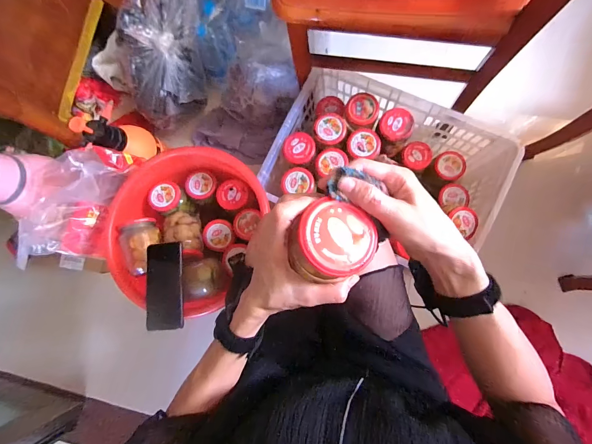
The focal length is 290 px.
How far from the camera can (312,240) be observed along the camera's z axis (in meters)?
0.251

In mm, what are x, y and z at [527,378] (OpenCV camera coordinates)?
(237, 160, 301)

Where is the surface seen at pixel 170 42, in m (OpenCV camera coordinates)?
(-0.297, -0.424, 0.696)

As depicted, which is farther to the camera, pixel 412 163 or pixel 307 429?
pixel 412 163

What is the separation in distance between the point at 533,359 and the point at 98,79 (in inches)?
43.15

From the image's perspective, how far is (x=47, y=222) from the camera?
0.672m

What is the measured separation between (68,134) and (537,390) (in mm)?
1026

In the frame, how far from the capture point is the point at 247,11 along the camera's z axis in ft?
2.617

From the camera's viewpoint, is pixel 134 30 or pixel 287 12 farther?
pixel 134 30

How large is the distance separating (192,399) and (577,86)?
1.575 meters

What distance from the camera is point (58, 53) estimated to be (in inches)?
27.70

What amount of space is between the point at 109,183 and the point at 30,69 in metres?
0.282

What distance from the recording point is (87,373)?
0.930 m

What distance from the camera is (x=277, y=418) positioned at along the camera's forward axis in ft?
1.258

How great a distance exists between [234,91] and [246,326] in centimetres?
67.2

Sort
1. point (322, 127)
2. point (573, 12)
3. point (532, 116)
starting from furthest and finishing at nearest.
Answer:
1. point (532, 116)
2. point (573, 12)
3. point (322, 127)

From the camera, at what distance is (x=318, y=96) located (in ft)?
2.515

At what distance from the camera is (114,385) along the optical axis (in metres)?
0.948

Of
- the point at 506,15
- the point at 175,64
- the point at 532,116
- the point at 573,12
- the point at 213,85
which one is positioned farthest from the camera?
the point at 532,116

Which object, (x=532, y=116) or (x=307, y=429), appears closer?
(x=307, y=429)

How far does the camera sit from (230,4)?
781mm

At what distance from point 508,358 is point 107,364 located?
1.111 meters

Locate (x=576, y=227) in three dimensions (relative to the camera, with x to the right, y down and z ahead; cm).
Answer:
(77.8, 1.7, 81.9)
